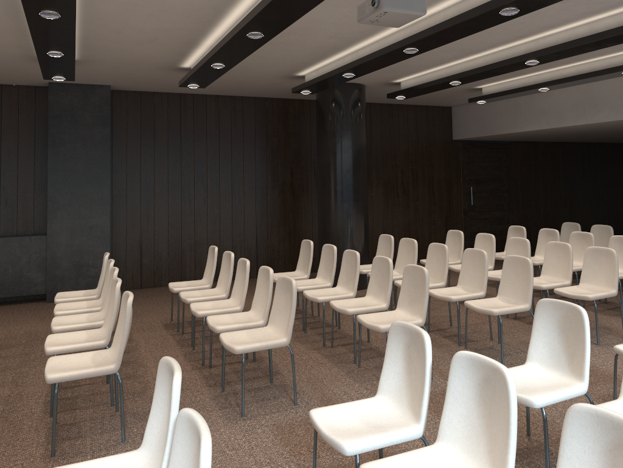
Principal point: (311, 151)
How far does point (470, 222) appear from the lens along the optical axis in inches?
442

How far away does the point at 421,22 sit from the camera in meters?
5.01

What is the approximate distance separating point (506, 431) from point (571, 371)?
1321 millimetres

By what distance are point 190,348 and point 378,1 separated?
383 cm

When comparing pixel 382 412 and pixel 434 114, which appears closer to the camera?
pixel 382 412

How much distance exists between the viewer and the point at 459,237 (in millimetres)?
7809

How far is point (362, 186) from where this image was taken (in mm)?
8217

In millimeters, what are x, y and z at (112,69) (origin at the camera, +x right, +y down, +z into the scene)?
(-2594, -1066, 6964)

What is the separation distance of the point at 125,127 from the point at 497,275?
5916 millimetres

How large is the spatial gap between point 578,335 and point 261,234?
6.62 m

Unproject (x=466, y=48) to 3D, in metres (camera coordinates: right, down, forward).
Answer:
(1.79, -1.19, 6.15)

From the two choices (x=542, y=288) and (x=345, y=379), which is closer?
(x=345, y=379)

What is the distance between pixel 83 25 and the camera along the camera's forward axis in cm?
500

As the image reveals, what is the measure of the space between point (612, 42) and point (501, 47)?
1.26 meters

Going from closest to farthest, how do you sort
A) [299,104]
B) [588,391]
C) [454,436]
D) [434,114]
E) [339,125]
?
[454,436]
[588,391]
[339,125]
[299,104]
[434,114]

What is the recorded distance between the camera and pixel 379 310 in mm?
5020

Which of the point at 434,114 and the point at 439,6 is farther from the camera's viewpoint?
the point at 434,114

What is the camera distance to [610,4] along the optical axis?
466cm

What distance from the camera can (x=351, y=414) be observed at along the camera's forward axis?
276 cm

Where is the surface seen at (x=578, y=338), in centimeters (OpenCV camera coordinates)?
(158, 111, 316)

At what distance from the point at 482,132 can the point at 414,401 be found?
8273 mm

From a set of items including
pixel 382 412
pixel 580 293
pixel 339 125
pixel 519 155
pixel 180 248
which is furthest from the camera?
pixel 519 155

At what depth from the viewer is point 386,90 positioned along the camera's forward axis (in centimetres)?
896
